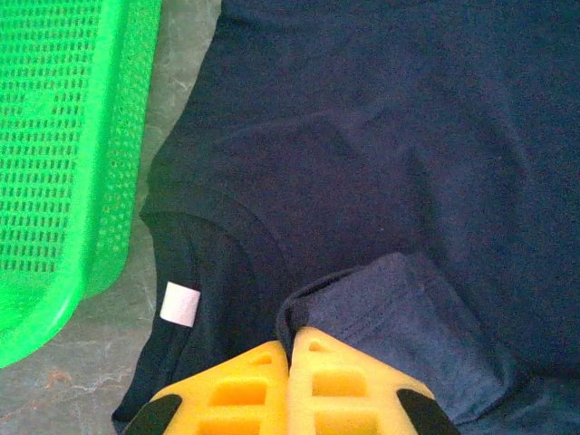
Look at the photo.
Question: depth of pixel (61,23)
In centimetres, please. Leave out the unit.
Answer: 30.8

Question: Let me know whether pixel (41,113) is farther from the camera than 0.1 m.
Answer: Yes.

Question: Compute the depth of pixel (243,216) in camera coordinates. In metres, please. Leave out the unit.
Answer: 0.265

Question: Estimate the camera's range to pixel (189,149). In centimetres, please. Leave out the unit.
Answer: 27.8

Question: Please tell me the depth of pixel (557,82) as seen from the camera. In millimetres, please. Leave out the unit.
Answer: 252

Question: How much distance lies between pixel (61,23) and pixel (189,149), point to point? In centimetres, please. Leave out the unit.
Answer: 17.2

